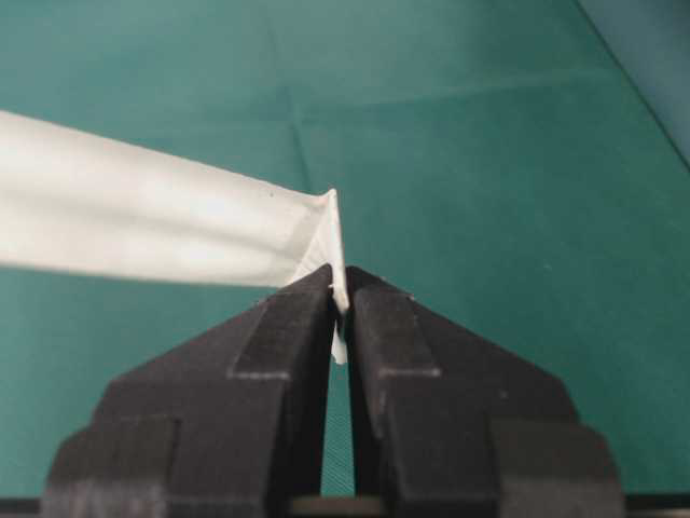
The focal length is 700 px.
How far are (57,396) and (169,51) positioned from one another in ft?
0.717

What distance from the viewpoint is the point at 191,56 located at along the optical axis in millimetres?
406

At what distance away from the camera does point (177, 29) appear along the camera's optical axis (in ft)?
1.374

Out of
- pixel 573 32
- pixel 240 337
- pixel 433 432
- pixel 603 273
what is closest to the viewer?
pixel 433 432

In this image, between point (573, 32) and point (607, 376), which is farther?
point (573, 32)

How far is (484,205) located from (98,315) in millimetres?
191

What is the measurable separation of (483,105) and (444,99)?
0.073ft

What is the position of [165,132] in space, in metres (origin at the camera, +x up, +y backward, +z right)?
(0.072, -0.369, -0.092)

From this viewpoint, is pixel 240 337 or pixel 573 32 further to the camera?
pixel 573 32

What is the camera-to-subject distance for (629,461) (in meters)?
0.276

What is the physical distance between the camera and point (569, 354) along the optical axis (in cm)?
30.3

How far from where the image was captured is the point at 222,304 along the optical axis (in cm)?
30.9

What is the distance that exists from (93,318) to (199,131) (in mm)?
121

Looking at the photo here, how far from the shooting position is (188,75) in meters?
0.397

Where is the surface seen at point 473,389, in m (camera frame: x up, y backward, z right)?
(-0.014, -0.083, 0.016)

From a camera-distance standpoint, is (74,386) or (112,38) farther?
(112,38)

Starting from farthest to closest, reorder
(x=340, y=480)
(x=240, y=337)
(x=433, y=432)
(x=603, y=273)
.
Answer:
(x=603, y=273), (x=340, y=480), (x=240, y=337), (x=433, y=432)

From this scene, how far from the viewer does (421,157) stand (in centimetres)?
37.1

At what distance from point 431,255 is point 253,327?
233mm

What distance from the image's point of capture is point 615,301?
0.322 metres

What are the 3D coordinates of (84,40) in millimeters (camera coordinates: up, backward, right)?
(132, -406, -148)

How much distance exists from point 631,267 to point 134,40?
11.85 inches

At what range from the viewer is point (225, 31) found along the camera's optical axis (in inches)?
16.61
